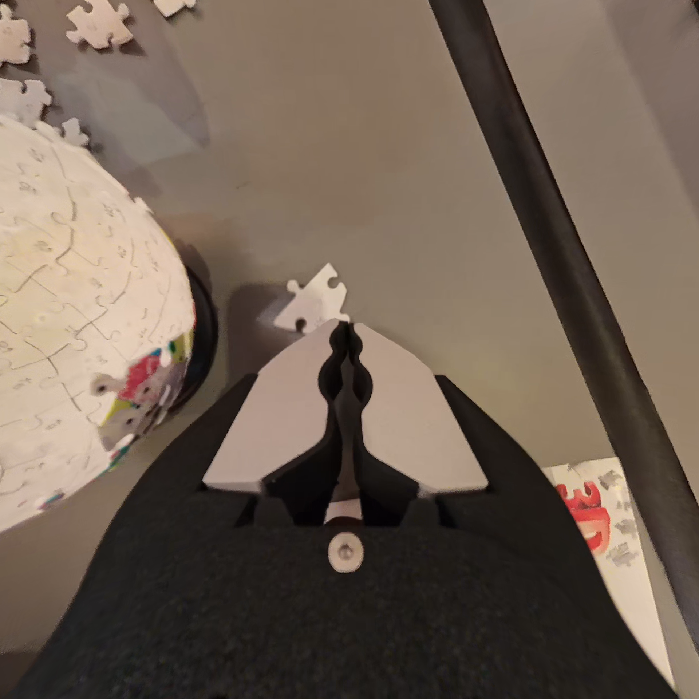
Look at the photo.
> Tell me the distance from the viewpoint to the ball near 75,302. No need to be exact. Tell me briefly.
From the lens, the ball near 75,302 is about 3 inches away.
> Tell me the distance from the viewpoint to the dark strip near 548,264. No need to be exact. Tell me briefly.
From the lens, the dark strip near 548,264 is about 6 inches away.
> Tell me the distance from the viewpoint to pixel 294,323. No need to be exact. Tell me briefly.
From the lens, pixel 294,323 is about 6 inches away.
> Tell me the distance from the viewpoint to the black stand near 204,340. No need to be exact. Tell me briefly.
From the lens, the black stand near 204,340 is about 6 inches away.
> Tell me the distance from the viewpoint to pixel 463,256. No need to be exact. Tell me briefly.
From the lens, pixel 463,256 is about 6 inches away.
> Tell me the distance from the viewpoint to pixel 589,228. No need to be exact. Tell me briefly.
From the lens, pixel 589,228 is about 5 inches away.
